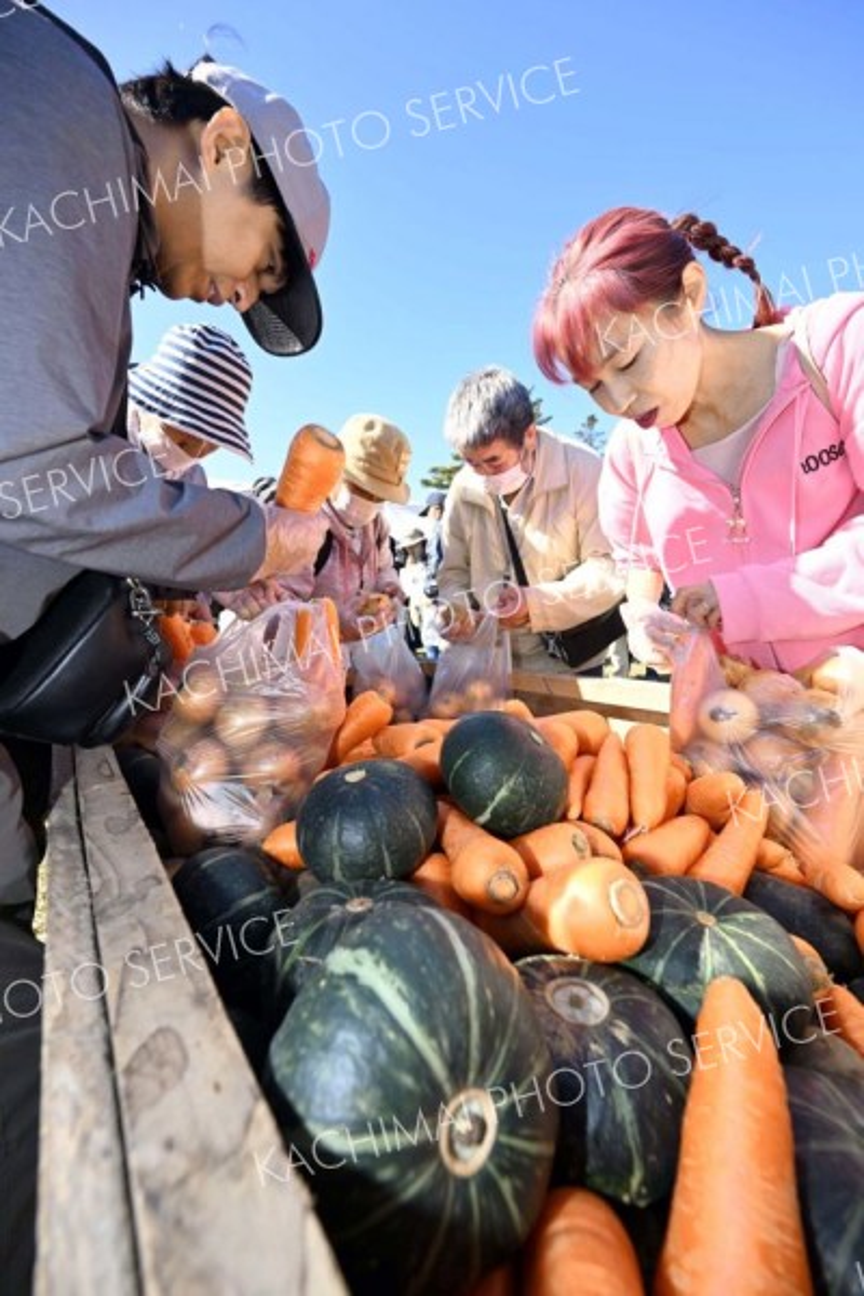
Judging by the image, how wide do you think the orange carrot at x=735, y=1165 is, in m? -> approx. 0.061 meters
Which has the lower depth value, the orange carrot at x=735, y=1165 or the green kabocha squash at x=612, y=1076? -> the orange carrot
